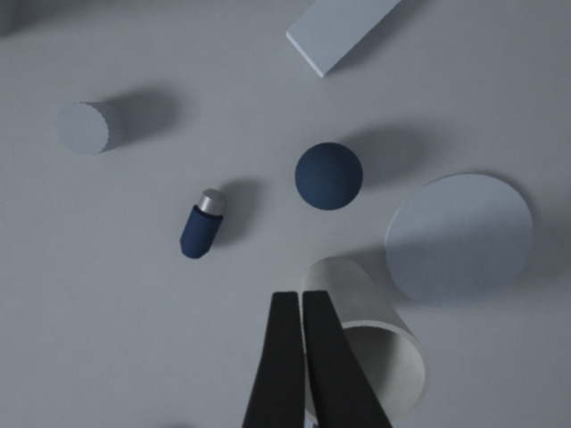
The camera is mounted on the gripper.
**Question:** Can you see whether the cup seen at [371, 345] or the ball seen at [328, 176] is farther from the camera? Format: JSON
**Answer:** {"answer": "cup"}

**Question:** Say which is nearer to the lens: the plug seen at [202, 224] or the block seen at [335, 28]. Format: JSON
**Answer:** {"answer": "block"}

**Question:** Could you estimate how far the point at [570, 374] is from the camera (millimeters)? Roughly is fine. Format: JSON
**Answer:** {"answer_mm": 275}

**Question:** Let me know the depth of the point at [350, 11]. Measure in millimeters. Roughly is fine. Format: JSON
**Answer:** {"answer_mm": 183}

